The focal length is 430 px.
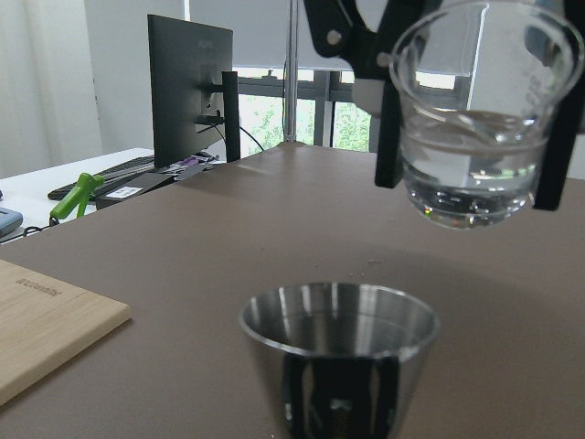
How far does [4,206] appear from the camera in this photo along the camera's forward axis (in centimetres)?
106.1

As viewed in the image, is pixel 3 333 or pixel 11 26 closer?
pixel 3 333

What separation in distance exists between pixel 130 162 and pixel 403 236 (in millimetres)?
1008

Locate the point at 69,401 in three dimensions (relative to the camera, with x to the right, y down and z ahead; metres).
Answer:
(-0.189, 0.152, 0.358)

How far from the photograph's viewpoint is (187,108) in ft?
3.41

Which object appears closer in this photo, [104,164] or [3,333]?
[3,333]

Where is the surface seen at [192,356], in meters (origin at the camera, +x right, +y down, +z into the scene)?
(-0.099, 0.132, 0.418)

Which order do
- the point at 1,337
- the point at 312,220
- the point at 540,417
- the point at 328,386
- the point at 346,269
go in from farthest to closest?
the point at 312,220 > the point at 346,269 > the point at 1,337 > the point at 540,417 > the point at 328,386

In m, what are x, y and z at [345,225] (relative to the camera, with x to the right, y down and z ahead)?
(0.093, 0.006, 0.756)

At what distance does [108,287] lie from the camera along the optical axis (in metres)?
0.53

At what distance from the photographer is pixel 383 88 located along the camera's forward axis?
0.14 metres

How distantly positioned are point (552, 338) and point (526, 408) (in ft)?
0.42

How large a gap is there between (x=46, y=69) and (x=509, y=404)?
2.57 metres

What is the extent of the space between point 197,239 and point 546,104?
2.011 feet

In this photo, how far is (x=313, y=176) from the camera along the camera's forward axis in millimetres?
1059

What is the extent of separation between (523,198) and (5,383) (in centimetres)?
40.7

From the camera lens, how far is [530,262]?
640 mm

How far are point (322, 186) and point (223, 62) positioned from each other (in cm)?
52.7

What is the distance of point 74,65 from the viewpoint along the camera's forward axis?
7.121 ft

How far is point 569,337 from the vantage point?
0.46 meters

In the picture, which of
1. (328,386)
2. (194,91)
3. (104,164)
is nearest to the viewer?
(328,386)

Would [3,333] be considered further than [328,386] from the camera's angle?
Yes

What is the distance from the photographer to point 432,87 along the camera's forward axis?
0.12m
